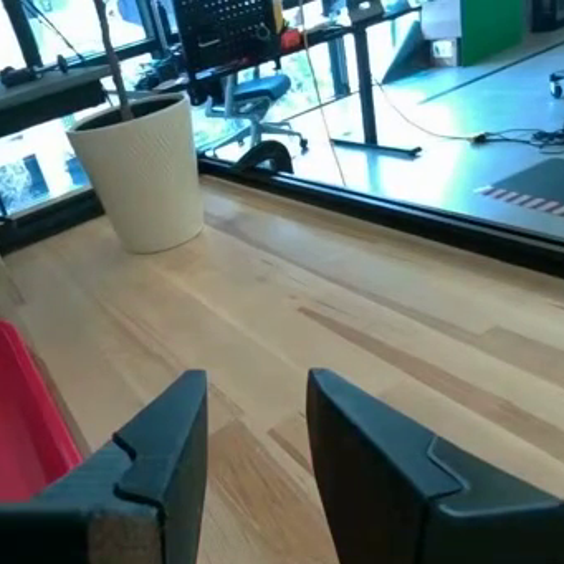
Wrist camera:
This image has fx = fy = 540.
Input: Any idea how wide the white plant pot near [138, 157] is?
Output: 10.4 centimeters.
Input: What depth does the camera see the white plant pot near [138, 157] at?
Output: 51.3 centimeters.
